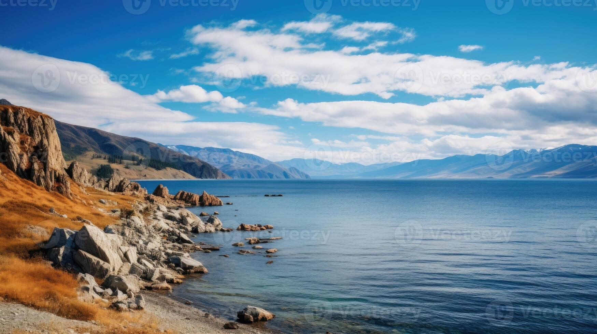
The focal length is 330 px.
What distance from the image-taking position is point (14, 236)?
29.0 m

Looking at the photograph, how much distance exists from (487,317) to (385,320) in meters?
7.93

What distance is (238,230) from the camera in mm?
69875

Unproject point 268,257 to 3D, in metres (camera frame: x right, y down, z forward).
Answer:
(-4.12, 12.56, 45.44)

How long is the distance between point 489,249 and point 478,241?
6.61 metres

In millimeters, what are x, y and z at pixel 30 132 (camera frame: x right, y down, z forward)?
(-42652, -5515, 52188)

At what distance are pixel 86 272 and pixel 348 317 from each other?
71.7ft

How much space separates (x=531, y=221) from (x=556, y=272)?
161 ft

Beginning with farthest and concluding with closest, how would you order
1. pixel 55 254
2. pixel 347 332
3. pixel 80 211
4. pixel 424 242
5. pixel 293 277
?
pixel 424 242 → pixel 80 211 → pixel 293 277 → pixel 55 254 → pixel 347 332

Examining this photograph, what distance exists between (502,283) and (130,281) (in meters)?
35.8

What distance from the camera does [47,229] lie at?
104ft

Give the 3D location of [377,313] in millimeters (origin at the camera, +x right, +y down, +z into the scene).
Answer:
(6348, 11752, 26281)

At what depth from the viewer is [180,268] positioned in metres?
37.1

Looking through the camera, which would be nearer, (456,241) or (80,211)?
(80,211)

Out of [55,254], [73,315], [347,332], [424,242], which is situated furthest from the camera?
[424,242]

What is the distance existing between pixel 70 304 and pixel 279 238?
41628mm

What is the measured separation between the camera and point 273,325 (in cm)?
2408

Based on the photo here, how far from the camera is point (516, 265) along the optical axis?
131ft

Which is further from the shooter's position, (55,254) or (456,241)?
(456,241)

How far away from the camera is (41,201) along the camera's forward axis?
4191cm

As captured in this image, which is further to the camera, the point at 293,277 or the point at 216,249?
the point at 216,249

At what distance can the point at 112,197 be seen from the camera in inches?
2985

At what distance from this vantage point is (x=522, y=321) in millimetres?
24578
